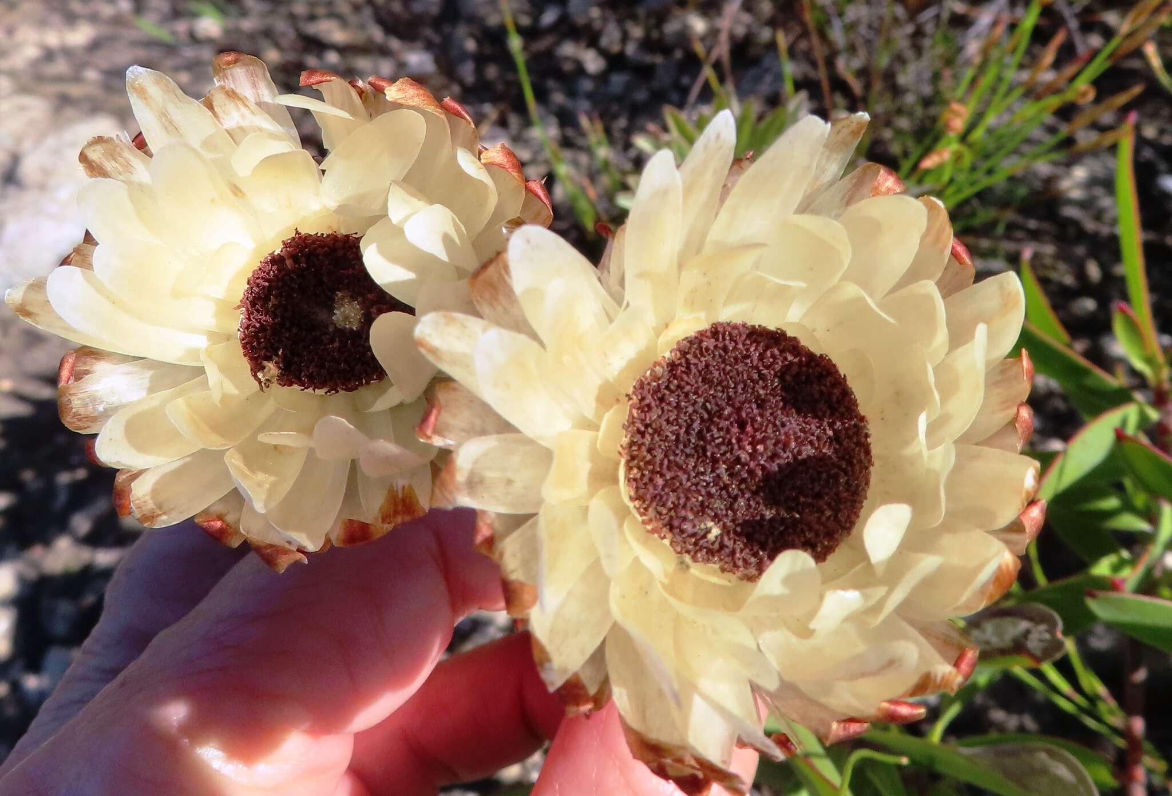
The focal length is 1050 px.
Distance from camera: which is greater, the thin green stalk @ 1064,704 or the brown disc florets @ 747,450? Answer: The thin green stalk.
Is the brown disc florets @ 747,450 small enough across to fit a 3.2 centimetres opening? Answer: Yep.
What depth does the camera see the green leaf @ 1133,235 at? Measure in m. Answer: 0.122 metres.
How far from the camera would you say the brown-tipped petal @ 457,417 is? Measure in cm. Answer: 7.7 centimetres.
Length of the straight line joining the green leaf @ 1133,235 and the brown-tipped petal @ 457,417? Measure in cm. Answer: 8.8 centimetres.
